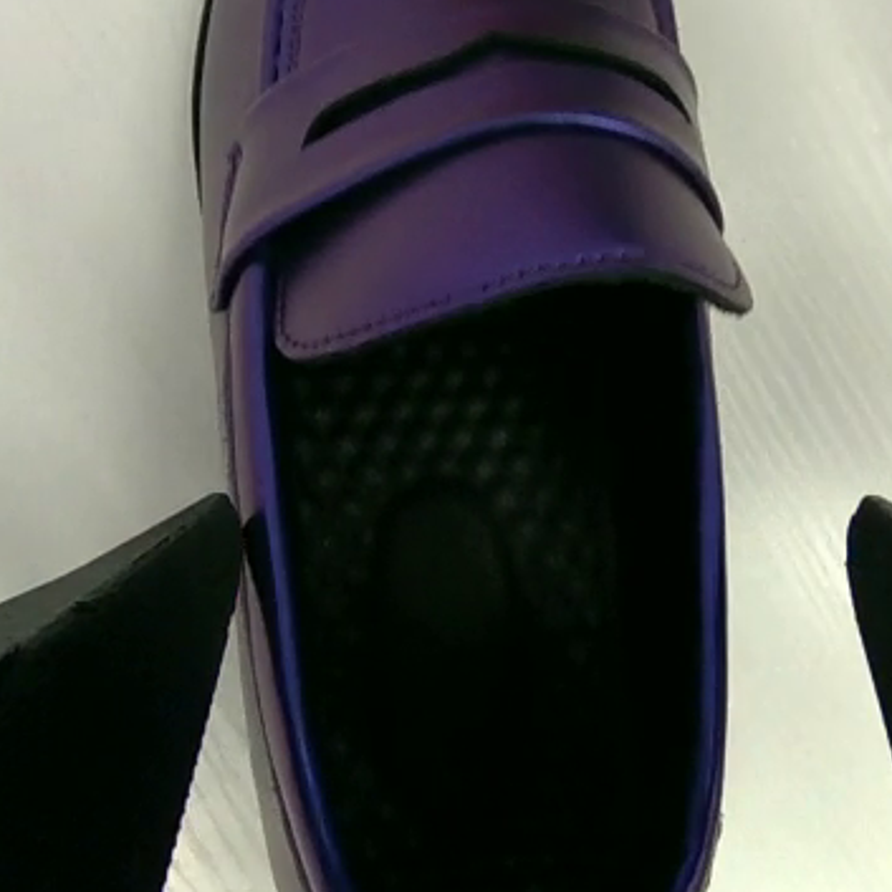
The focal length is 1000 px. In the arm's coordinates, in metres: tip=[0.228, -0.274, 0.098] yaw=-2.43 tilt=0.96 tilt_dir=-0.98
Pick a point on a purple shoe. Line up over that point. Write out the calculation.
Purple shoe: at (471, 264)
Spot straight below the gripper: (503, 520)
Gap right in the picture ≈ -0.012 m
Gap up in the picture ≈ 0.038 m
Picture right, in the arm's axes = (cos(yaw), sin(yaw)) = (cos(-2.43), sin(-2.43)) = (-0.757, -0.653)
Picture up, in the arm's axes = (-sin(yaw), cos(yaw)) = (0.653, -0.757)
Move = gap right × picture right + gap up × picture up = -0.012 × (-0.757, -0.653) + 0.038 × (0.653, -0.757) = (0.034, -0.021) m
Target = tip + move = (0.228, -0.274) + (0.034, -0.021) = (0.262, -0.295) m
Distance to move = √(0.034² + (-0.021)²) = 0.040 m
Lined up already (within 0.02 m)? 0.040 ≥ 0.02, so no
